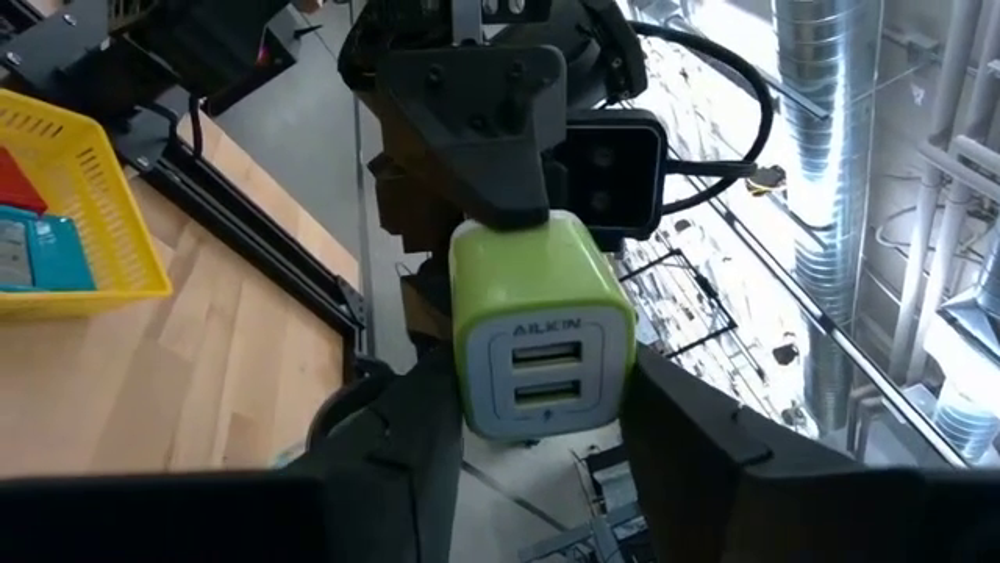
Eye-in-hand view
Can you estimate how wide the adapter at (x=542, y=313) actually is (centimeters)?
About 3.1 cm across.
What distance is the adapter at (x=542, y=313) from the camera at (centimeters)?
It's about 8.5 cm away.
